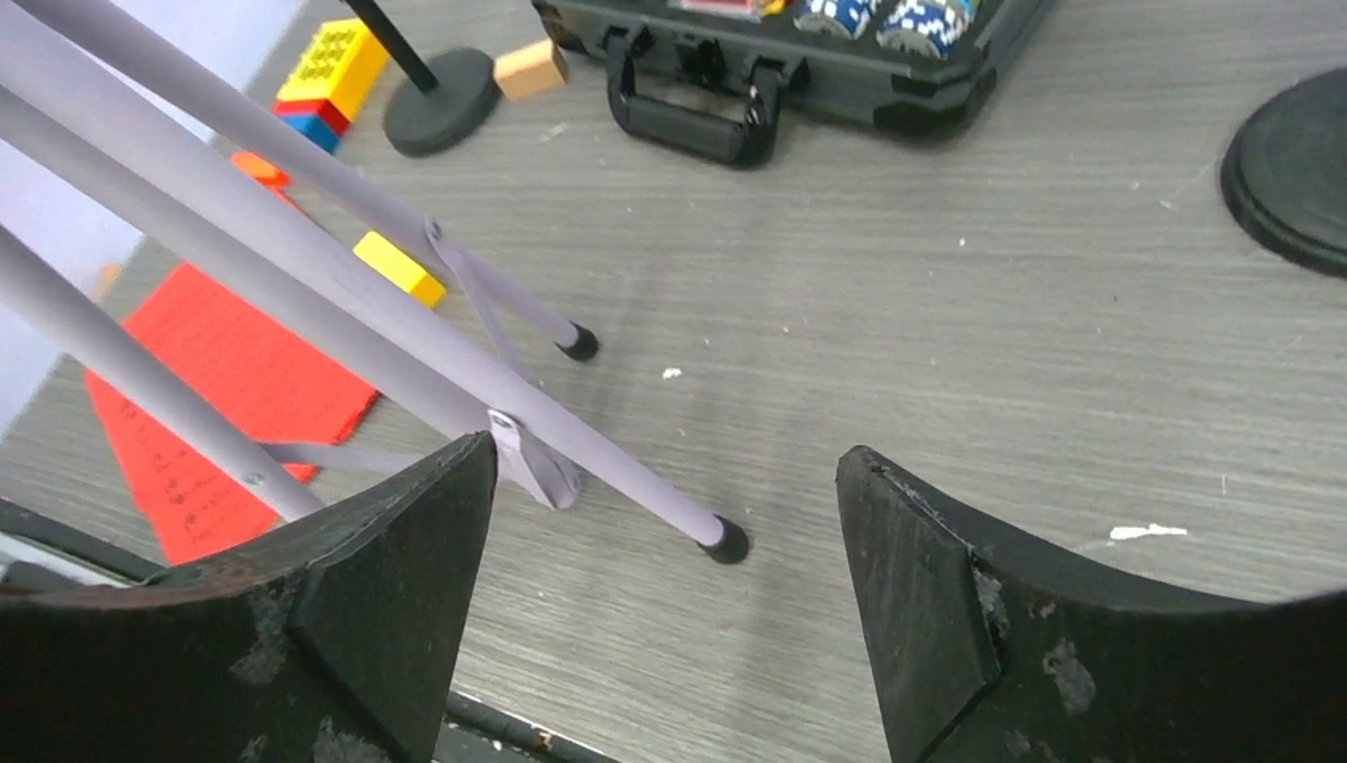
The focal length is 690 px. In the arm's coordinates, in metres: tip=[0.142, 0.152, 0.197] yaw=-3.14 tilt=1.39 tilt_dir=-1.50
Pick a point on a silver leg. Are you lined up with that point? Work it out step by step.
Silver leg: at (53, 78)
Spot straight below the gripper: (819, 612)
Error right in the image ≈ -0.087 m
Error up in the image ≈ 0.053 m
Image right, in the arm's axes = (cos(yaw), sin(yaw)) = (cos(-3.14), sin(-3.14)) = (-1.000, -0.002)
Image up, in the arm's axes = (-sin(yaw), cos(yaw)) = (0.002, -1.000)
Move = error right × image right + error up × image up = -0.087 × (-1.000, -0.002) + 0.053 × (0.002, -1.000) = (0.087, -0.053) m
Target = tip + move = (0.142, 0.152) + (0.087, -0.053) = (0.229, 0.099) m
Length of the move = √(0.087² + (-0.053)²) = 0.102 m
Lined up (within 0.02 m)? 0.102 ≥ 0.02, so no
